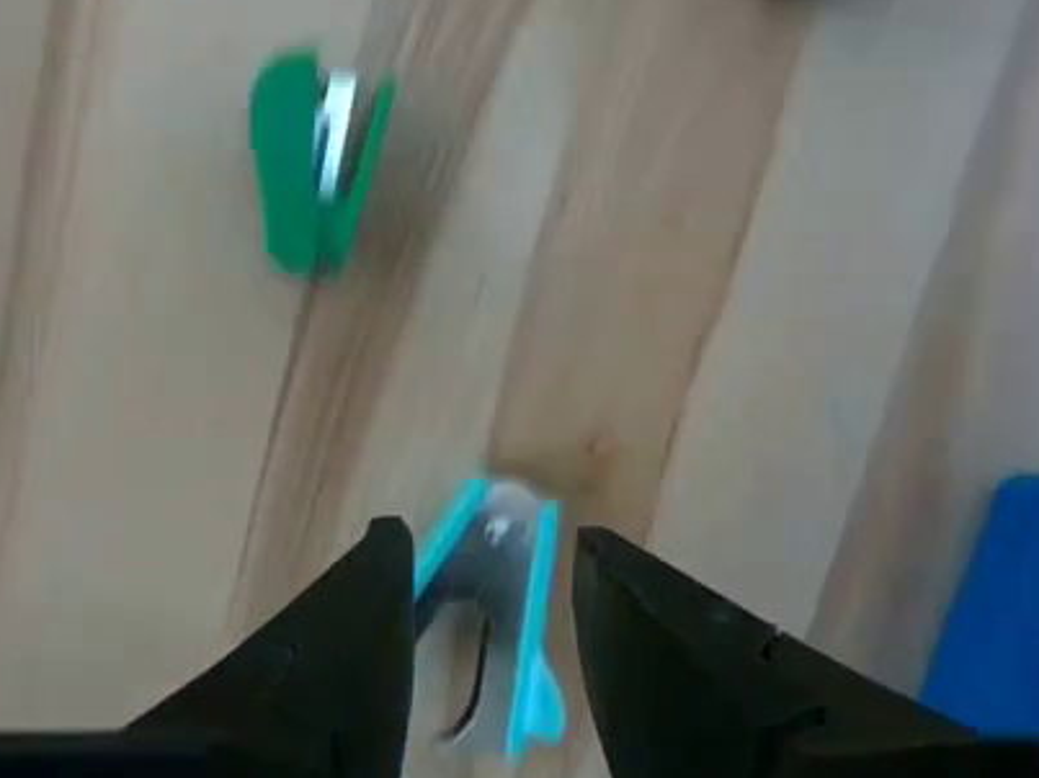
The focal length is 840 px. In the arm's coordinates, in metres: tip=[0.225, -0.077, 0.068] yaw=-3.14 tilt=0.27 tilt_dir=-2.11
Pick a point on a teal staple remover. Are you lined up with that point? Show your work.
Teal staple remover: pixel (496, 619)
Spot straight below the gripper: (423, 464)
Gap right in the picture: about 0.014 m
Gap up in the picture: about -0.030 m
Picture right, in the arm's axes = (cos(yaw), sin(yaw)) = (cos(-3.14), sin(-3.14)) = (-1.000, -0.002)
Picture up, in the arm's axes = (-sin(yaw), cos(yaw)) = (0.002, -1.000)
Move = gap right * picture right + gap up * picture up = 0.014 * (-1.000, -0.002) + (-0.030) * (0.002, -1.000) = (-0.014, 0.030) m
Goal = tip + move = (0.225, -0.077) + (-0.014, 0.030) = (0.211, -0.047) m
Length of the move = sqrt((-0.014)^2 + 0.030^2) = 0.033 m
Lined up (within 0.02 m)? 0.033 >= 0.02, so no
